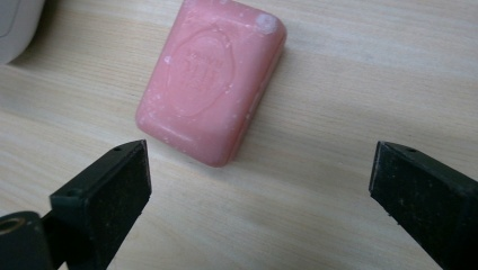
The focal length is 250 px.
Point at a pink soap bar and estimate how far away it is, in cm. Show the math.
Pixel: (224, 45)
Endpoints: (160, 55), (259, 98)
Size in pixels = sqrt((259 - 160)^2 + (98 - 55)^2) = 108 px
Real size ≈ 5.3 cm
Distance = focal length * real size / size in pixels = 250 * 5.3 / 108 = 12.3 cm
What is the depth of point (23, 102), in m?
0.176
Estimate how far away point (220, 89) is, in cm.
11.2
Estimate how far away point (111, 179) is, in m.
0.067
